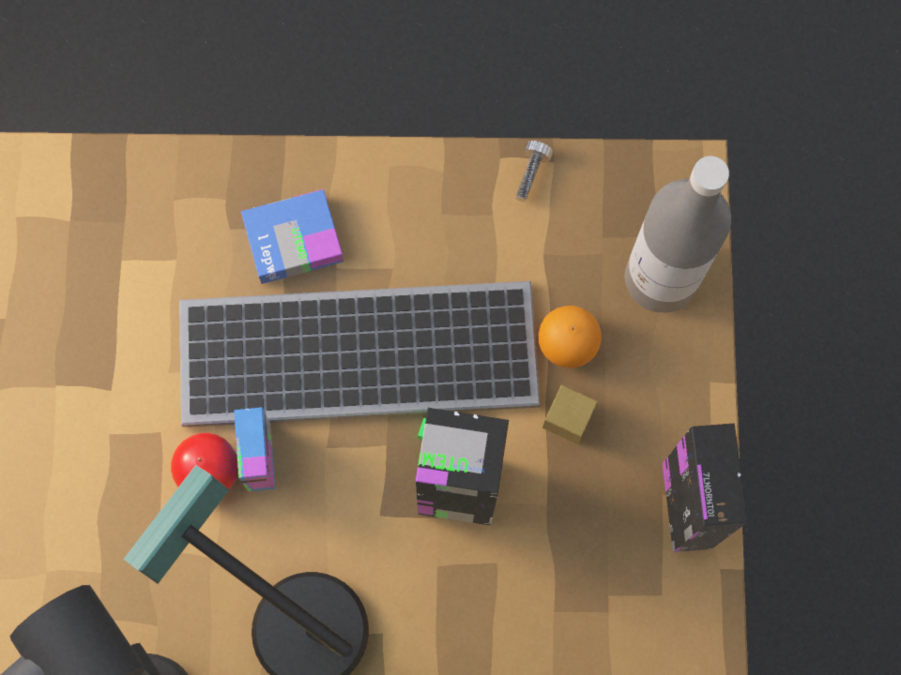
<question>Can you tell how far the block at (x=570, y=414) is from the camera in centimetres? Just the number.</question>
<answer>154</answer>
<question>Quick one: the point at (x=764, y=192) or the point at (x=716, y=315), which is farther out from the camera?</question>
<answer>point at (x=764, y=192)</answer>
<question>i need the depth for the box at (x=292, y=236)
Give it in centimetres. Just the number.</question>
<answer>160</answer>
